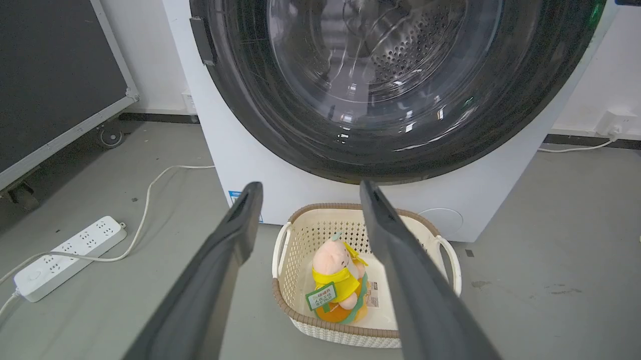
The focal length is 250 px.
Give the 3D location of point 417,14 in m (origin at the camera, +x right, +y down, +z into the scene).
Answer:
(0.146, -0.231, 0.344)

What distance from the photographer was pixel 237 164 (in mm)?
518

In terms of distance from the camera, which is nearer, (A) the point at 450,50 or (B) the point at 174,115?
(A) the point at 450,50

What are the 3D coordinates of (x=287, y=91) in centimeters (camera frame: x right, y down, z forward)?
(-4.8, -13.5, 39.9)

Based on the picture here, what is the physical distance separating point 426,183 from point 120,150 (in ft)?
3.881

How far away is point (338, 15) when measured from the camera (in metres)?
0.355

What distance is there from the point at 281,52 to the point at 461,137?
30.4 cm

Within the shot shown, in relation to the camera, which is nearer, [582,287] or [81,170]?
[582,287]

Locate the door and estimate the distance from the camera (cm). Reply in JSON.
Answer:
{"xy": [251, 100], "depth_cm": 38.0}

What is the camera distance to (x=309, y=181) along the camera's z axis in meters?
0.519

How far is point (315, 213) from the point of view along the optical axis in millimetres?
522

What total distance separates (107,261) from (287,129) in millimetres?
604

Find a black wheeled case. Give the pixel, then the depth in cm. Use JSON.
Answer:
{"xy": [50, 75], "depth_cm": 71.9}

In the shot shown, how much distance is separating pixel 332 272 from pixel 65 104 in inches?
39.95

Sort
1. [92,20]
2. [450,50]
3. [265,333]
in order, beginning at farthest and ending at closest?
[92,20] > [265,333] > [450,50]

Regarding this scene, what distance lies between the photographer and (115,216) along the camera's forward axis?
728 mm

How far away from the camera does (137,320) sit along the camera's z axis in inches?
19.63

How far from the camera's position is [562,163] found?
2.819 ft

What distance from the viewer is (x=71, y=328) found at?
48.7cm
